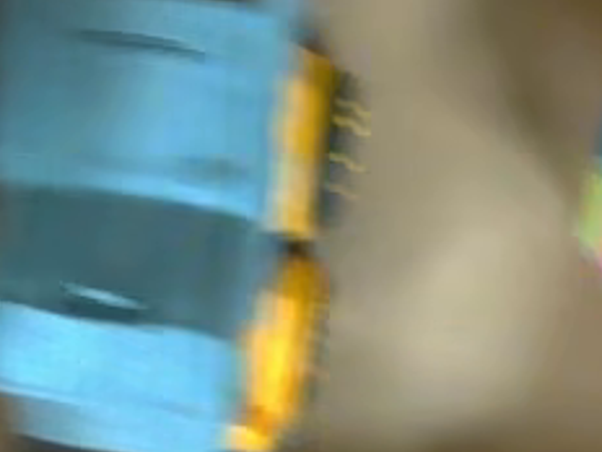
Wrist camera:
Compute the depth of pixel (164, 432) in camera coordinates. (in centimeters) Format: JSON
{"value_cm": 13.9}
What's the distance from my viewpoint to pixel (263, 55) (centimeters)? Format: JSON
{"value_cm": 13.0}
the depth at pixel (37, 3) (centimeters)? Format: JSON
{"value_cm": 13.1}
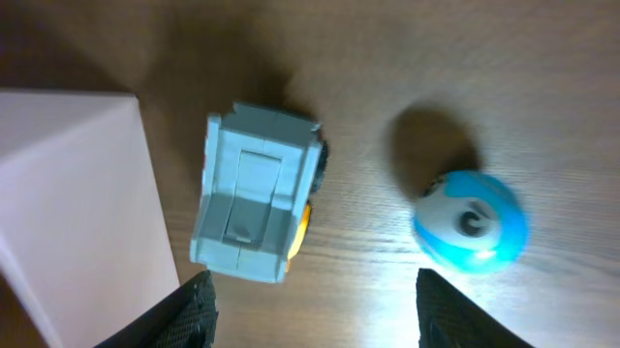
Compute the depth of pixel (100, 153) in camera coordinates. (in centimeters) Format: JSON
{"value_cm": 16.1}
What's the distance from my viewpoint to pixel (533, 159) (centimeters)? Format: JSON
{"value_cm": 19.4}
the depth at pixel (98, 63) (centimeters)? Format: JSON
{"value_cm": 18.3}
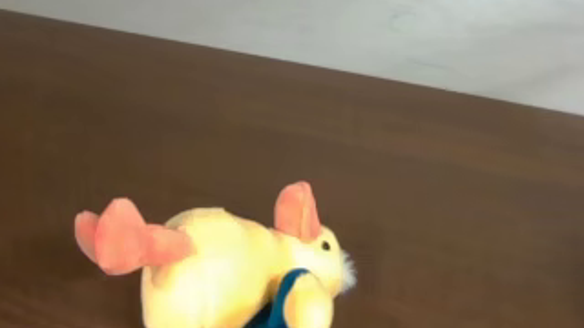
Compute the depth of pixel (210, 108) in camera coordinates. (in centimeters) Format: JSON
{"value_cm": 53.9}
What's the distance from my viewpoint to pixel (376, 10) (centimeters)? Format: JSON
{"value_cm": 59.9}
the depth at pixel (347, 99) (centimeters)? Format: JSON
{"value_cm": 57.6}
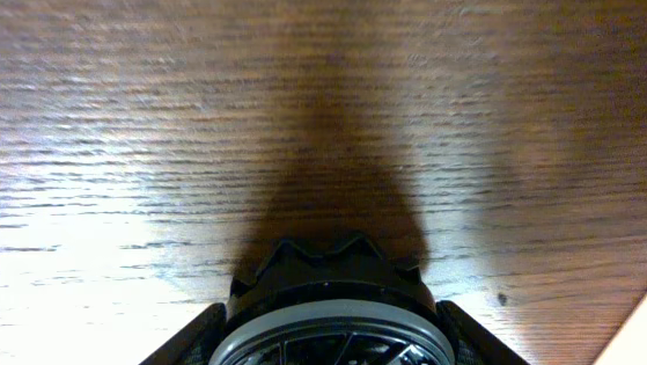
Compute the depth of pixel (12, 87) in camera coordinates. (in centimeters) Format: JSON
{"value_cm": 7.1}
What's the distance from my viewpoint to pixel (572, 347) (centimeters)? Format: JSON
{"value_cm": 11.7}
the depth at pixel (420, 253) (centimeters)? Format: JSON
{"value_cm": 9.4}
